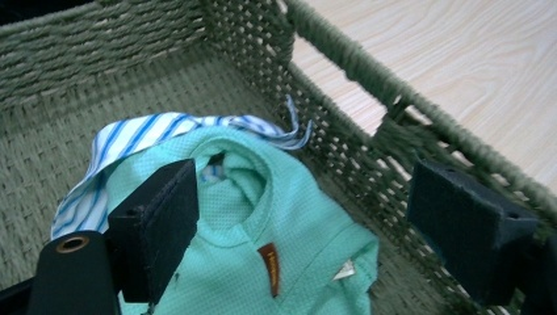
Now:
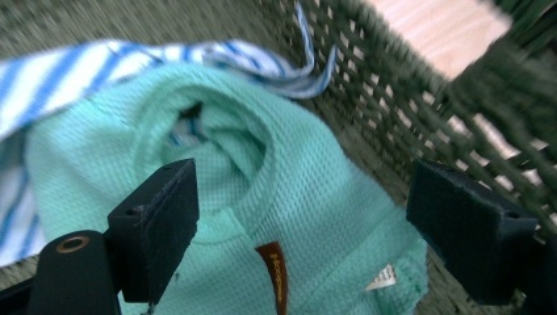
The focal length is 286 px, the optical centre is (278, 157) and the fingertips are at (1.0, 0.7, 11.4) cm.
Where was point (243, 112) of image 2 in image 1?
[253, 156]
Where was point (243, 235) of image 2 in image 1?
[249, 242]
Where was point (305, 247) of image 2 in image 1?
[292, 246]
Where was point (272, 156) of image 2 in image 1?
[271, 185]
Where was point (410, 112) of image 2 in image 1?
[357, 158]
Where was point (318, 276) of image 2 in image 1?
[301, 267]
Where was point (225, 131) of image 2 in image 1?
[239, 171]
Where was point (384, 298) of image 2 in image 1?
[347, 285]
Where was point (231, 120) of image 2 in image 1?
[245, 162]
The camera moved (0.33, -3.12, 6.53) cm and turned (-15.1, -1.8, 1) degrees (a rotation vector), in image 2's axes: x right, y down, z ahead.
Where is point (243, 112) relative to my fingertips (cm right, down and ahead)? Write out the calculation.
In image 1: (253, 156)
Lens distortion: small
Corrected for the turn = (253, 156) rotated by (15.1, 1.8, -1) degrees = (261, 79)
Parallax in y = 79 - 112 = -33 px
Pixels from centre = 79 - 157 = -78 px
Depth = (focal length * move down - pixels from centre * move ahead) / parallax = (286 * (-3.12) - (-78) * 6.53) / (-33) = (-892.32 - (-509.34)) / (-33) = -382.98 / (-33) = 11.6 cm
Right of the camera = (x - centre x) * depth / focal length = (243 - 278) * 11.6 / 286 = -1.4 cm
Down from the camera = (y - centre y) * depth / focal length = (112 - 157) * 11.6 / 286 = -1.8 cm
From the fingertips = (right, down, depth) - fingertips = (-1.4, -1.8, 11.6) - (1.0, 0.7, 11.4) = (-2.4, -2.5, 0.2) cm
Between the fingers? no
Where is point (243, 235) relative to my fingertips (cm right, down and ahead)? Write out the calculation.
In image 1: (249, 242)
Lens distortion: small
Corrected for the turn = (249, 242) rotated by (15.1, 1.8, -1) degrees = (260, 165)
Parallax in y = 165 - 235 = -70 px
Pixels from centre = 165 - 157 = 8 px
Depth = (focal length * move down - pixels from centre * move ahead) / parallax = (286 * (-3.12) - 8 * 6.53) / (-70) = (-892.32 - 52.24) / (-70) = -944.56 / (-70) = 13.5 cm
Right of the camera = (x - centre x) * depth / focal length = (243 - 278) * 13.5 / 286 = -1.7 cm
Down from the camera = (y - centre y) * depth / focal length = (235 - 157) * 13.5 / 286 = 3.7 cm
From the fingertips = (right, down, depth) - fingertips = (-1.7, 3.7, 13.5) - (1.0, 0.7, 11.4) = (-2.7, 3.0, 2.1) cm
Between the fingers? no
